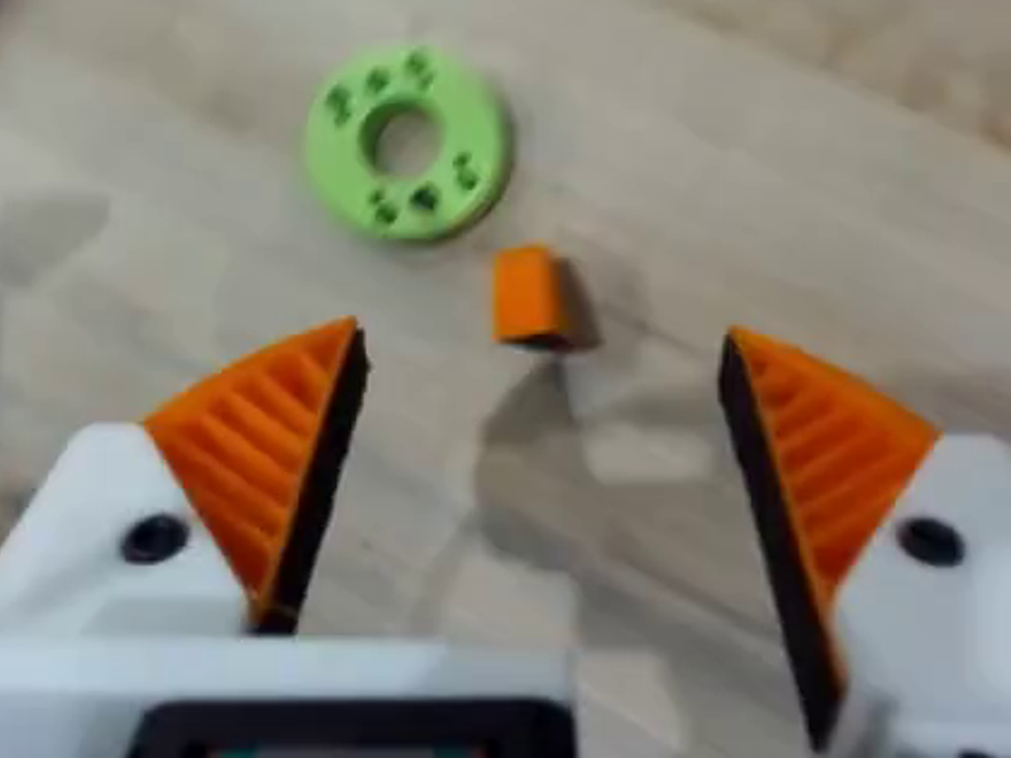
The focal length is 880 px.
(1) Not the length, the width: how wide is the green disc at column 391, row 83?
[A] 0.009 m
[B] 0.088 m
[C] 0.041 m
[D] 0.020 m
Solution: B
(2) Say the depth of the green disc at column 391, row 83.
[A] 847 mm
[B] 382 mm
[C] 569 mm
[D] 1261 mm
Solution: B
